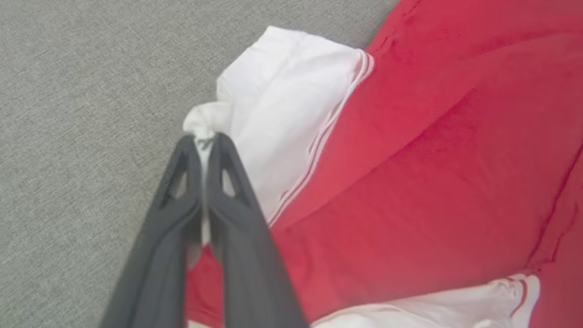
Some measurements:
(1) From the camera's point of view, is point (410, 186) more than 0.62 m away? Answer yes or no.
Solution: no
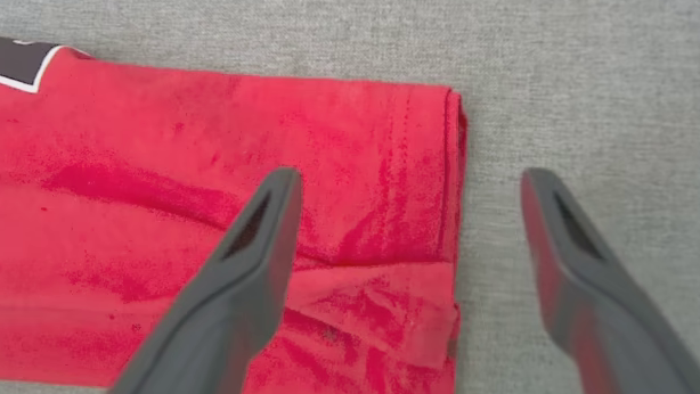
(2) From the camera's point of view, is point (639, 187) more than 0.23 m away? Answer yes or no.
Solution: no
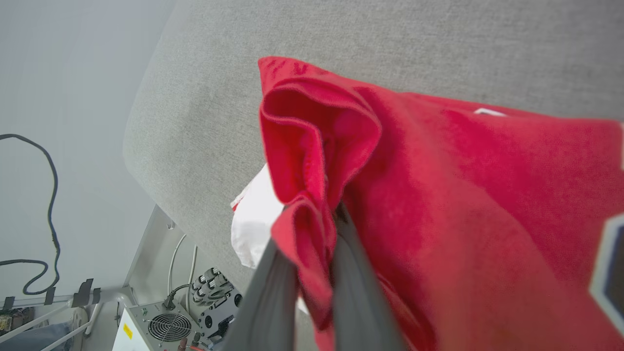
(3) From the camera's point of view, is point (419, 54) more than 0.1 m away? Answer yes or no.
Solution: yes
